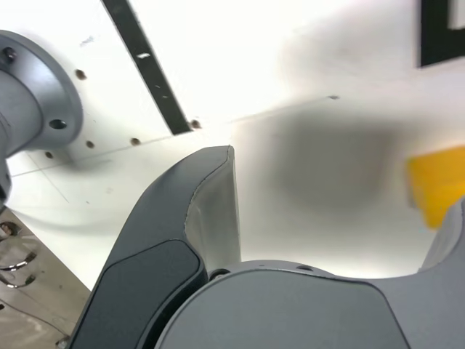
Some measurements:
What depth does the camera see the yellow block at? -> 191 millimeters
